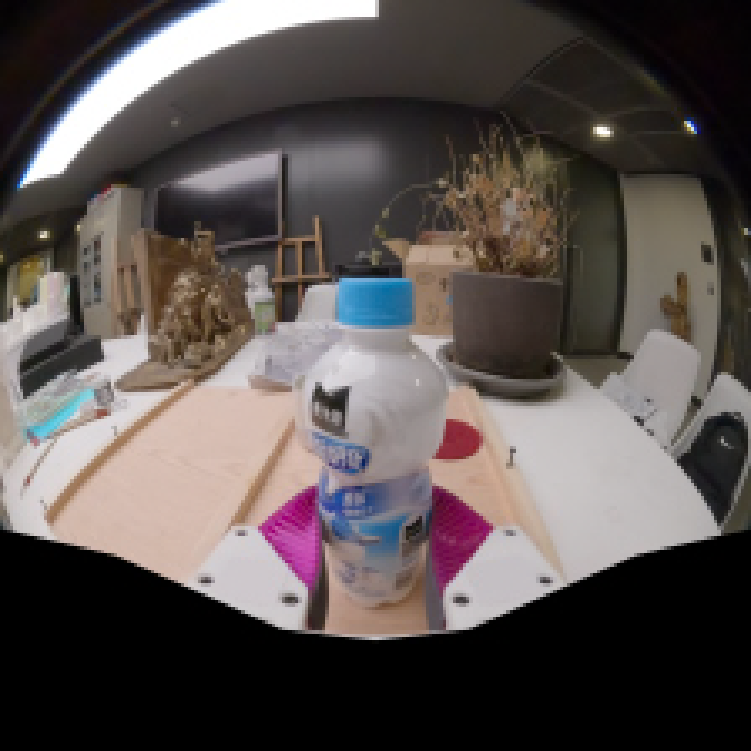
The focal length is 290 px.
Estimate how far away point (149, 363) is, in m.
0.586
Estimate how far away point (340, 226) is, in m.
2.272
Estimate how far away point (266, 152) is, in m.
1.896
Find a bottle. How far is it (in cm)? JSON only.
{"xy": [373, 430], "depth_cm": 8.7}
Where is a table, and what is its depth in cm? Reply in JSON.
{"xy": [152, 471], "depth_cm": 27.3}
